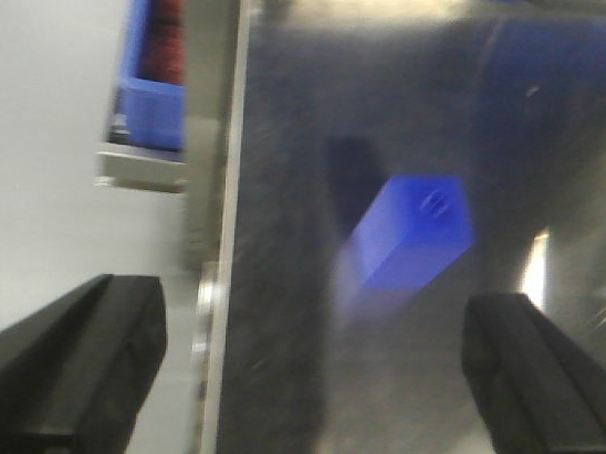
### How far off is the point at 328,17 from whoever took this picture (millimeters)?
Approx. 460 mm

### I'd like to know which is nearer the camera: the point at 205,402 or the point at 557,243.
The point at 205,402

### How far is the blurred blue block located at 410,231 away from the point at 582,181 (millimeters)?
Approx. 218 mm

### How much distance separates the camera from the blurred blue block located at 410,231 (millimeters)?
Approx. 297 mm

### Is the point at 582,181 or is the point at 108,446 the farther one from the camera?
The point at 582,181

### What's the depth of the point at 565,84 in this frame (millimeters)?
Approx. 486 mm

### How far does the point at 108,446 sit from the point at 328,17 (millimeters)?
Approx. 429 mm

